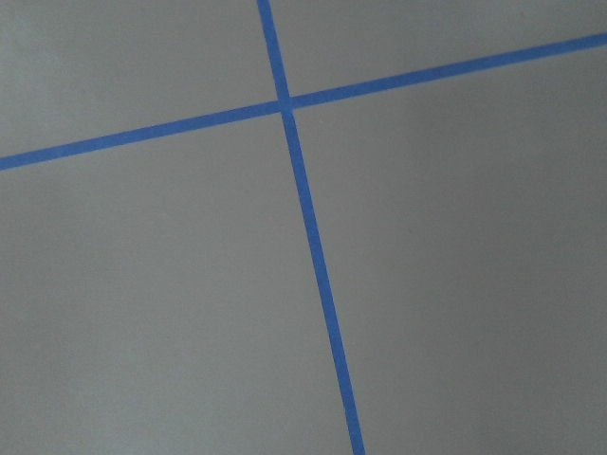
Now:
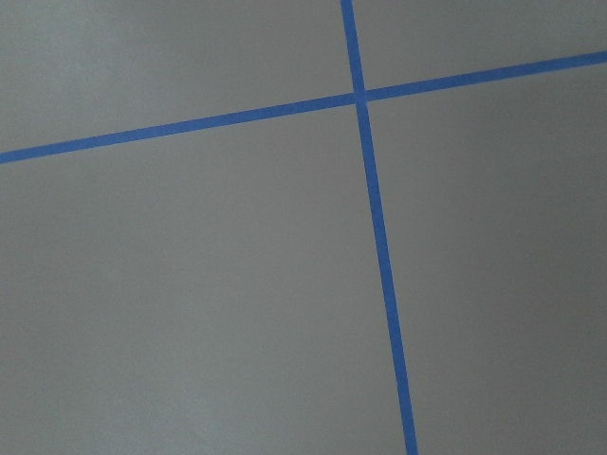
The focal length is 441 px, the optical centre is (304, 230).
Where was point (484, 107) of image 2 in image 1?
[415, 110]
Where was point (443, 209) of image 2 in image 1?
[379, 220]
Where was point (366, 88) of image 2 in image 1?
[291, 95]
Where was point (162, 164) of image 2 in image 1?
[73, 186]
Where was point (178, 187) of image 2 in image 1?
[93, 210]
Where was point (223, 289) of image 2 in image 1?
[149, 319]
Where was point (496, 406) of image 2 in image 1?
[445, 421]
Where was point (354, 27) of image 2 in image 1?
[274, 29]
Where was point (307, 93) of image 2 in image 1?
[228, 102]
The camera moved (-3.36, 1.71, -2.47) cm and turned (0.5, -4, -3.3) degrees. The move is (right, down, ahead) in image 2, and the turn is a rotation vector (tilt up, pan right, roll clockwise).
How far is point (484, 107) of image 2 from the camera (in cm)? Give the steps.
Same point in image 1: (415, 110)
Lens distortion: small
Corrected for the turn = (415, 110) rotated by (-0.5, 4, 3.3) degrees = (455, 119)
Parallax in x = 455 − 484 = -29 px
Pixels from centre = 455 − 304 = 151 px
Depth = (focal length × move right − pixels from centre × move ahead) / parallax = (441 × (-3.36) − 151 × (-2.47)) / (-29) = (-1481.76 − (-372.97)) / (-29) = -1108.79 / (-29) = 38.2 cm
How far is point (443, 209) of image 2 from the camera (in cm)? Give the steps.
Same point in image 1: (379, 220)
Lens distortion: small
Corrected for the turn = (379, 220) rotated by (-0.5, 4, 3.3) degrees = (411, 229)
Parallax in x = 411 − 443 = -32 px
Pixels from centre = 411 − 304 = 107 px
Depth = (focal length × move right − pixels from centre × move ahead) / parallax = (441 × (-3.36) − 107 × (-2.47)) / (-32) = (-1481.76 − (-264.29)) / (-32) = -1217.47 / (-32) = 38.0 cm
